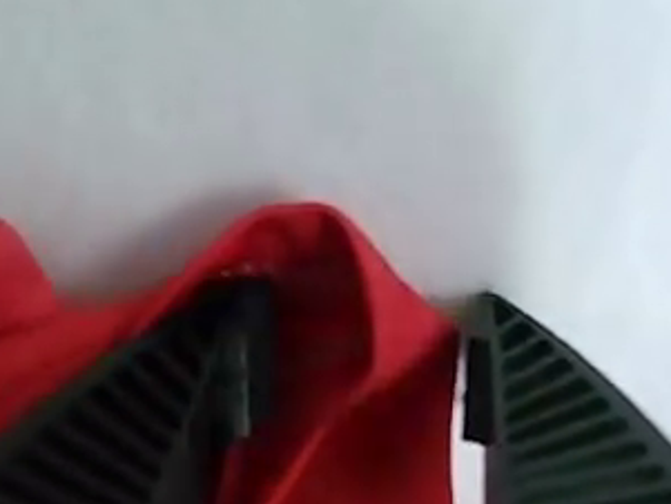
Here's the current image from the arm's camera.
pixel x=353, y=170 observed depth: 4 in
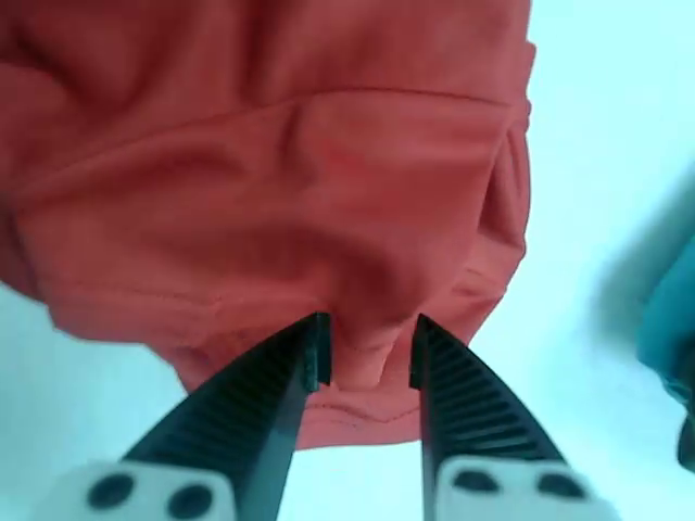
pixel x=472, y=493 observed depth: 3 in
